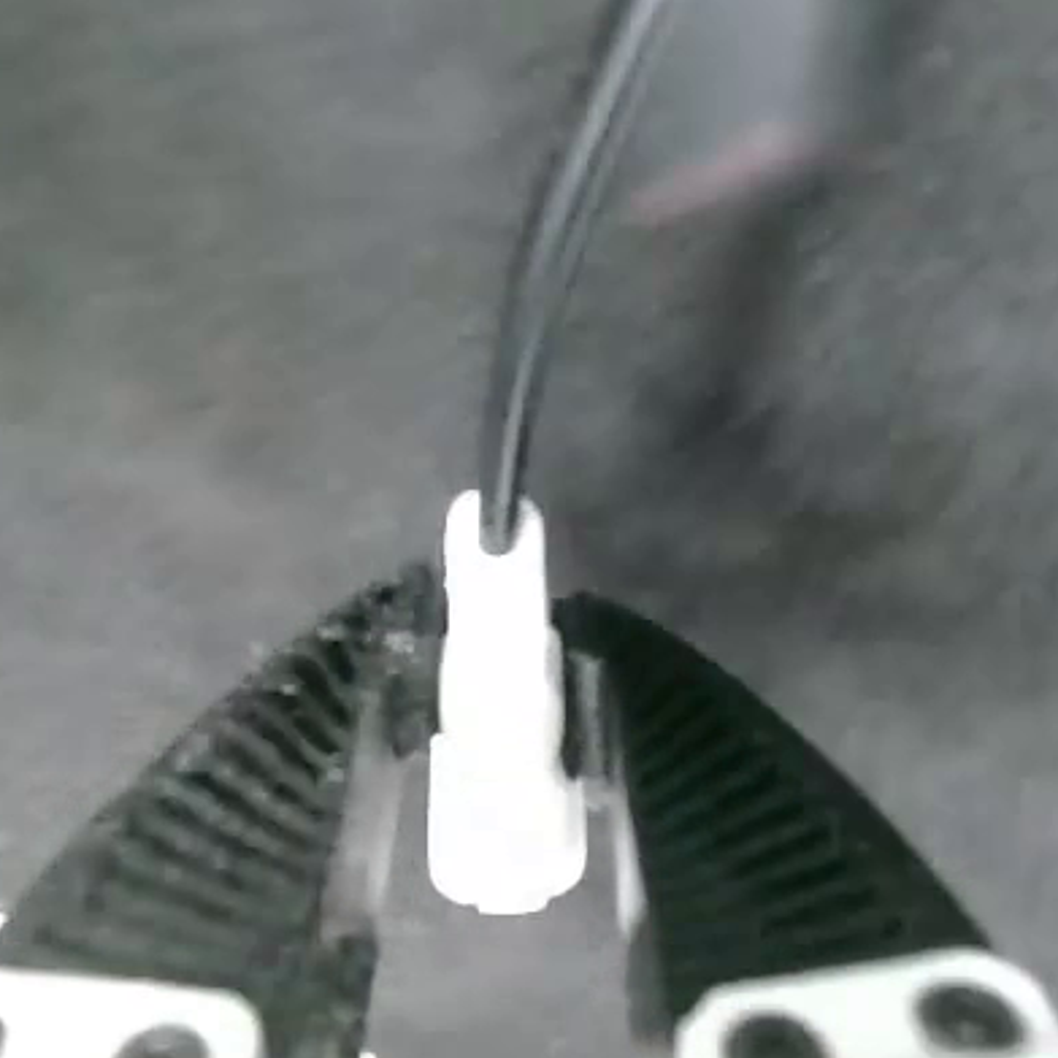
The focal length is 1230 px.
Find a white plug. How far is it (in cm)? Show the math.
Position in the image: (507, 805)
Edge pixels: (439, 703), (564, 703)
Size in pixels = 564 - 439 = 125 px
True size: about 1.2 cm
Distance from the camera = focal length * true size / size in pixels = 1230 * 1.2 / 125 = 11.8 cm
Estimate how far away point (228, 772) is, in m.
0.099
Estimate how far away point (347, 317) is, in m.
0.120
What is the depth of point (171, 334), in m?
0.126
